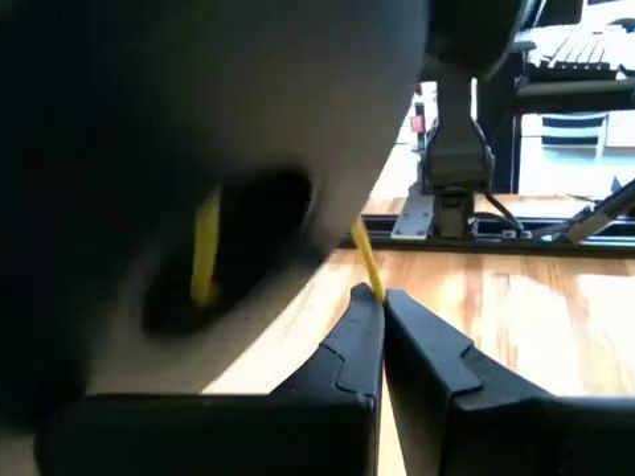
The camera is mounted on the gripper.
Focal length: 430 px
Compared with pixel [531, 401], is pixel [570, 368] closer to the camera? No
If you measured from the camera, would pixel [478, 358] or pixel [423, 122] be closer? pixel [478, 358]
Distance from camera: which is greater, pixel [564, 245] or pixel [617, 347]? pixel [564, 245]
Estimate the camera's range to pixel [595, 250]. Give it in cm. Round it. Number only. 44
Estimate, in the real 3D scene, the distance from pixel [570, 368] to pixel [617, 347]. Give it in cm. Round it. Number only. 5
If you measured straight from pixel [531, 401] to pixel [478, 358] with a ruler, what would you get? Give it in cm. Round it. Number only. 3
